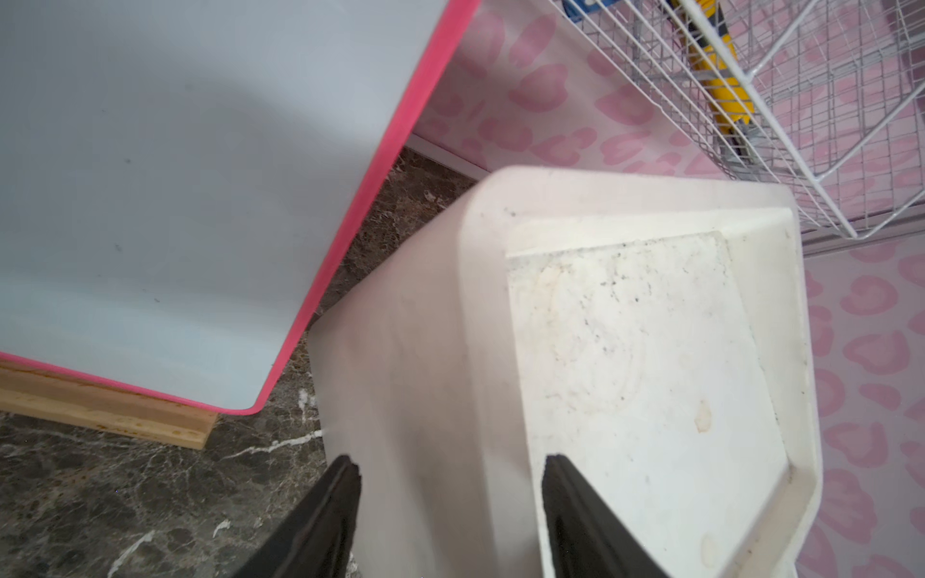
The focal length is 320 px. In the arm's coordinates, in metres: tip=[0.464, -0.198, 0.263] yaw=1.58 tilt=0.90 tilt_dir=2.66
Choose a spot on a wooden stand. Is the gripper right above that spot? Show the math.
Wooden stand: pixel (85, 412)
Where the gripper would land: (452, 470)
Gap right in the picture ≈ -0.135 m
Gap up in the picture ≈ 0.010 m
Picture right, in the arm's axes = (cos(yaw), sin(yaw)) = (cos(1.58), sin(1.58)) = (-0.009, 1.000)
Picture up, in the arm's axes = (-sin(yaw), cos(yaw)) = (-1.000, -0.009)
Move = gap right * picture right + gap up * picture up = -0.135 * (-0.009, 1.000) + 0.010 * (-1.000, -0.009) = (-0.009, -0.135) m
Target = tip + move = (0.464, -0.198) + (-0.009, -0.135) = (0.455, -0.333) m
Distance to move = sqrt((-0.009)^2 + (-0.135)^2) = 0.135 m
Lined up (within 0.02 m)? 0.135 >= 0.02, so no
